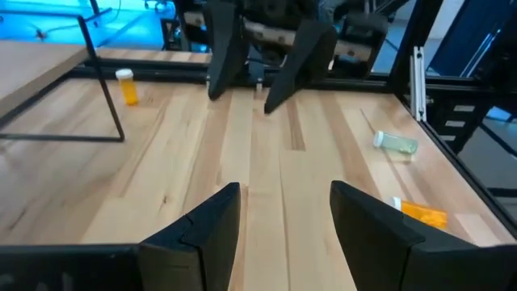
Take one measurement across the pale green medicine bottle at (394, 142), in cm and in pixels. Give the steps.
Physical span ≈ 6.8 cm
Edge pixels: (374, 138), (416, 148)
Span in pixels = √((416 − 374)² + (148 − 138)²) = 43 px
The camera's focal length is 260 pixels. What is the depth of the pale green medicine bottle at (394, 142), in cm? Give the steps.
Depth = focal length × physical span ÷ span in pixels = 260 × 6.8 ÷ 43 = 41.1 cm
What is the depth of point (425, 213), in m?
0.308
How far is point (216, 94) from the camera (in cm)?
19.6
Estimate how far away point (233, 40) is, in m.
0.208
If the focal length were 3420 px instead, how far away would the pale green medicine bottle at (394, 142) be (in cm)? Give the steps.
Depth = focal length × physical span ÷ span in pixels = 3420 × 6.8 ÷ 43 = 540.8 cm
